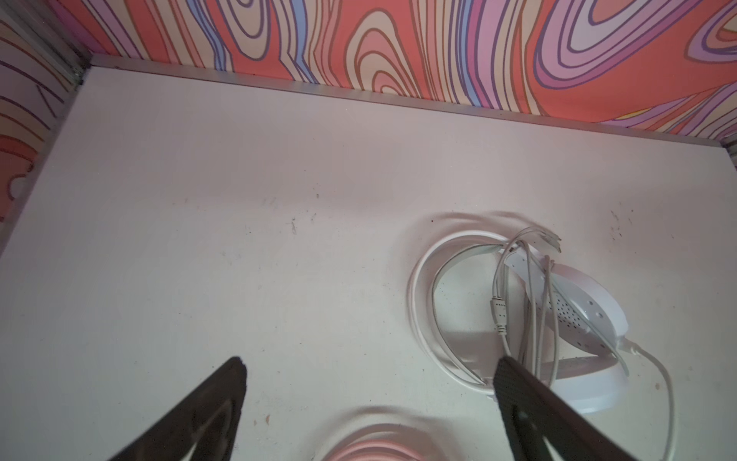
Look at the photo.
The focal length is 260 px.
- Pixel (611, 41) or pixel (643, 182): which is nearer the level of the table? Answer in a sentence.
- It's pixel (643, 182).
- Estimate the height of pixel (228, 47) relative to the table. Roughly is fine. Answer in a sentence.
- Its height is 2 centimeters.
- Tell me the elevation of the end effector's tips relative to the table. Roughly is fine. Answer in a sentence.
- The tips are 22 centimeters up.
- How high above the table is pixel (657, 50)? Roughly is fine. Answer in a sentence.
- It's 11 centimeters up.
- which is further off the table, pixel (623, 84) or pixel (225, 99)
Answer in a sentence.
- Pixel (623, 84) is higher.
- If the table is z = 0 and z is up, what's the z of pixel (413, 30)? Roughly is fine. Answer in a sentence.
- Its height is 8 centimeters.
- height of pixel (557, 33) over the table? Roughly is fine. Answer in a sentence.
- It's 11 centimeters up.
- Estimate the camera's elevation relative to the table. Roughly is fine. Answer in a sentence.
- It's 33 centimeters up.
